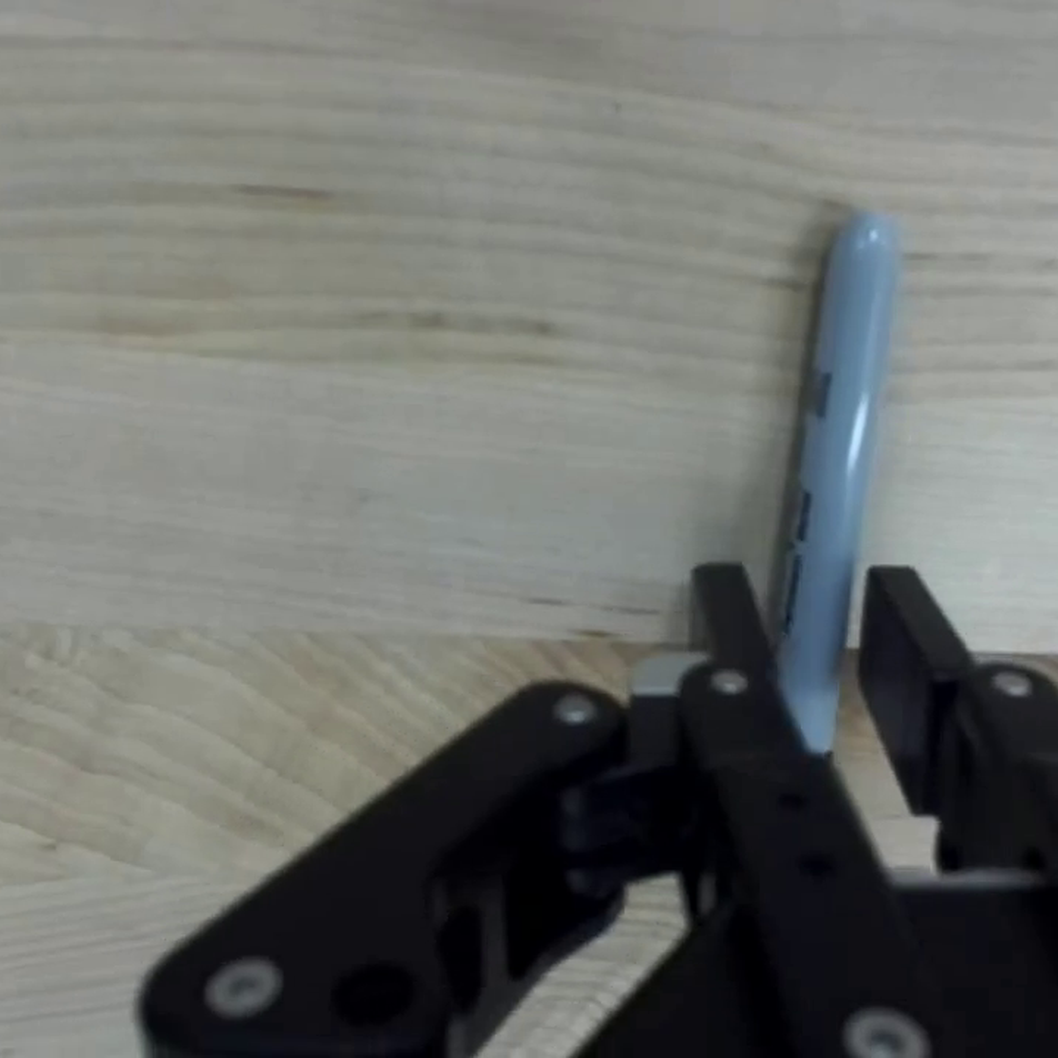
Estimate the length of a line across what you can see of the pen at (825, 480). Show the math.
True span: about 1.2 cm
Edge pixels: (790, 475), (868, 486)
Apparent span = sqrt((868 - 790)^2 + (486 - 475)^2) = 79 px
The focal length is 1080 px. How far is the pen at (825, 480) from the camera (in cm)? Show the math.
Depth = focal length * true span / apparent span = 1080 * 1.2 / 79 = 16.4 cm
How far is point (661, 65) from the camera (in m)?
0.155
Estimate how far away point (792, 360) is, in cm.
17.0
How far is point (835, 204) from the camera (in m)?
0.164
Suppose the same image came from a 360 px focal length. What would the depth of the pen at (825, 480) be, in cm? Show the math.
Depth = focal length * true span / apparent span = 360 * 1.2 / 79 = 5.5 cm
